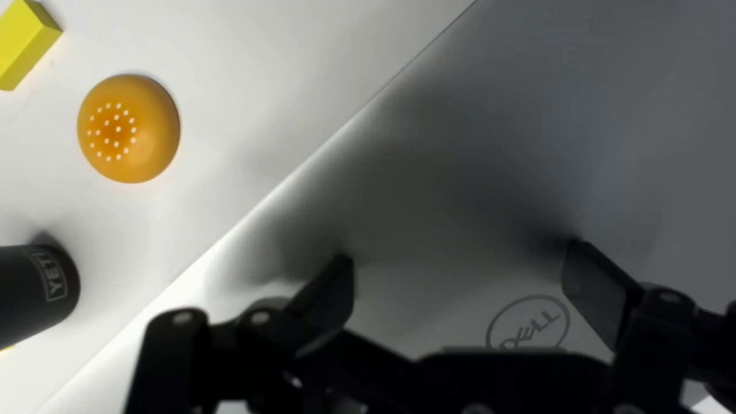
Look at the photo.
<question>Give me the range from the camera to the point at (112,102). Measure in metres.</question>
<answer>0.259 m</answer>
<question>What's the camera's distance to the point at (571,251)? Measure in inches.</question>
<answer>6.3 in</answer>
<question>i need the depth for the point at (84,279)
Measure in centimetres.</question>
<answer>28.9 cm</answer>
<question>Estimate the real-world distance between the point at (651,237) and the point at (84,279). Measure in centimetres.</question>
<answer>35.0 cm</answer>
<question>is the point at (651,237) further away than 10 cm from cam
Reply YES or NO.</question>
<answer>YES</answer>
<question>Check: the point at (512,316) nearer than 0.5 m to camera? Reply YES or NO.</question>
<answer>YES</answer>
